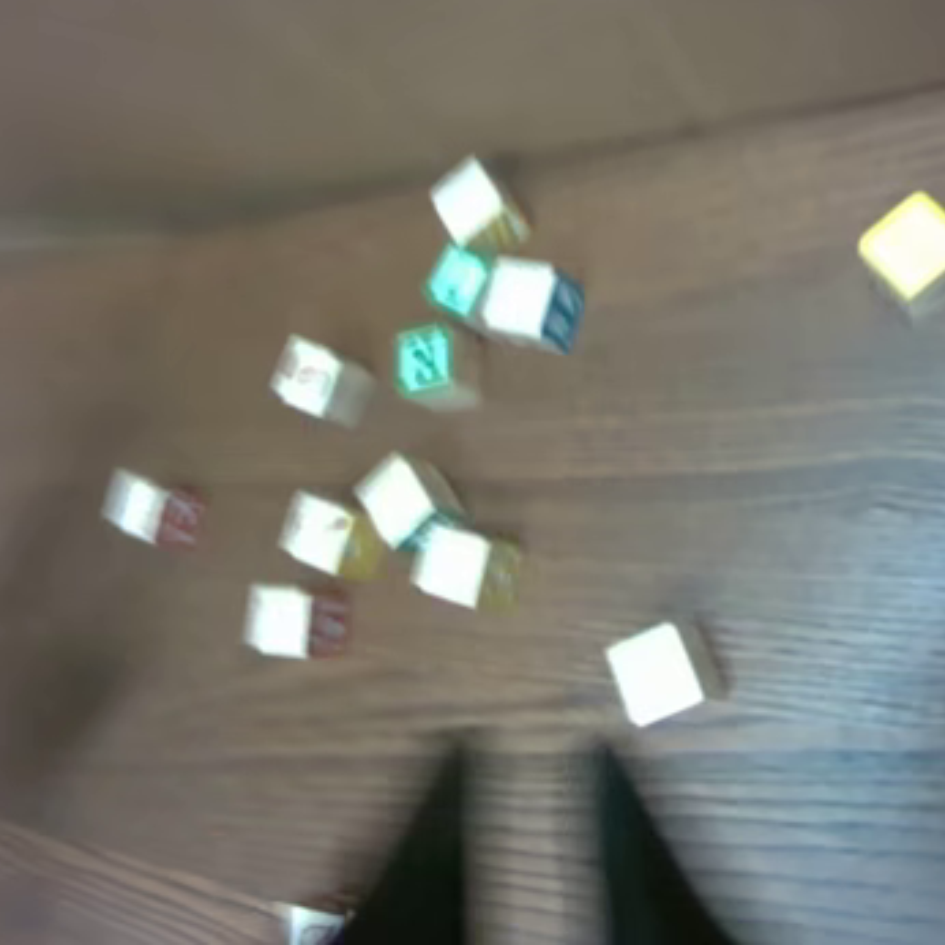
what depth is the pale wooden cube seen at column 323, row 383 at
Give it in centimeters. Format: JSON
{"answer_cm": 43.9}
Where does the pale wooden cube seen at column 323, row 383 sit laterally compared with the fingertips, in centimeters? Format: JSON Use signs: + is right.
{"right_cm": -11.7}
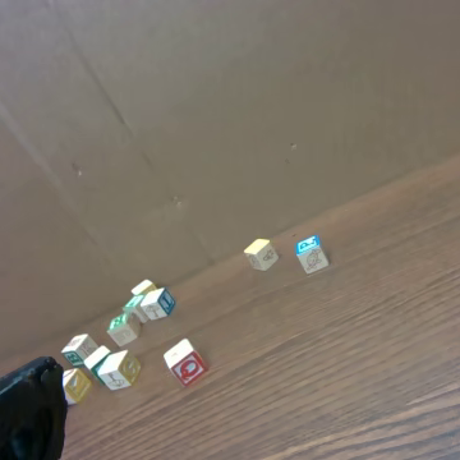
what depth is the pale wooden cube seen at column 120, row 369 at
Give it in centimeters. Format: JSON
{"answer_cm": 46.7}
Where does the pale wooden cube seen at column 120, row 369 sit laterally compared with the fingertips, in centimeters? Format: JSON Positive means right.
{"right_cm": -18.2}
